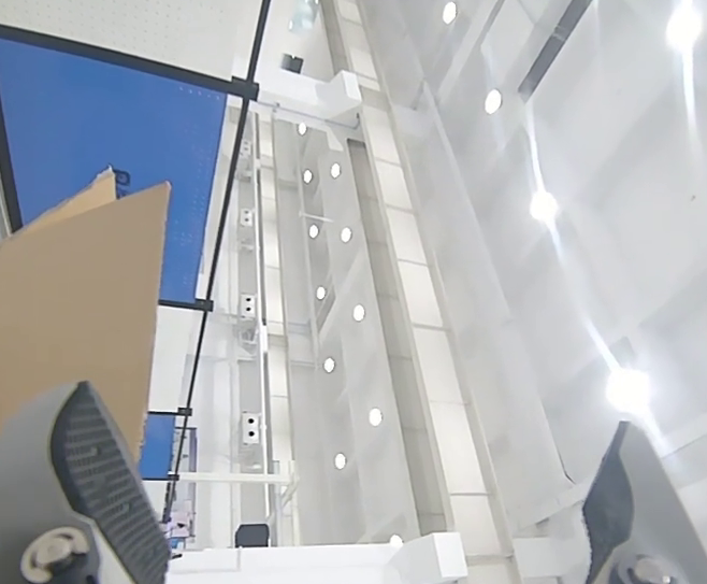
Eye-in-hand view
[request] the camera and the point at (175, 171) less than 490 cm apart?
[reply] yes
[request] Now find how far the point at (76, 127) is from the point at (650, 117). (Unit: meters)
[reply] Approximately 4.152 m.
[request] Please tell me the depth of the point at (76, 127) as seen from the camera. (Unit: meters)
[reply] Somewhere near 2.458 m.
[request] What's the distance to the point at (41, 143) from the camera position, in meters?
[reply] About 2.489 m from the camera.
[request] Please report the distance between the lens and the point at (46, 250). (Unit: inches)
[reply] 12.0 in, roughly.
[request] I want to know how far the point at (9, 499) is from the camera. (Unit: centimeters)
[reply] The point at (9, 499) sits about 7.8 cm away.
